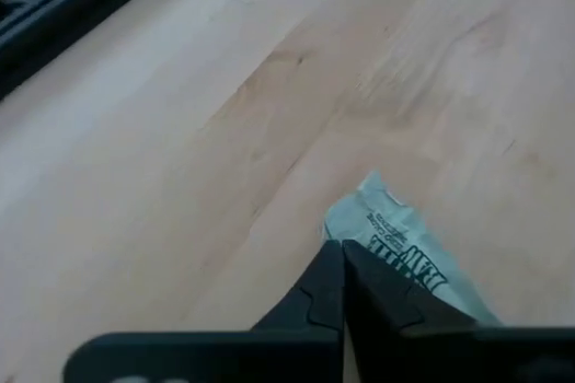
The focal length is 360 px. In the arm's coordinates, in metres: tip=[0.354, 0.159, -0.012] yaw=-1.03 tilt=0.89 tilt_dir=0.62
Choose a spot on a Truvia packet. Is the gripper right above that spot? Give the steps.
Truvia packet: at (390, 241)
Going straight down, the gripper lands at: (337, 252)
Gap right in the image ~ 0.016 m
Gap up in the image ~ 0.001 m
Image right, in the arm's axes = (cos(yaw), sin(yaw)) = (cos(-1.03), sin(-1.03)) = (0.515, -0.857)
Image up, in the arm's axes = (-sin(yaw), cos(yaw)) = (0.857, 0.515)
Move = gap right * image right + gap up * image up = 0.016 * (0.515, -0.857) + 0.001 * (0.857, 0.515) = (0.009, -0.013) m
Goal = tip + move = (0.354, 0.159) + (0.009, -0.013) = (0.363, 0.146) m
Distance to move = sqrt(0.009**2 + (-0.013)**2) = 0.016 m
Lined up (within 0.02 m)? 0.016 < 0.02, so yes
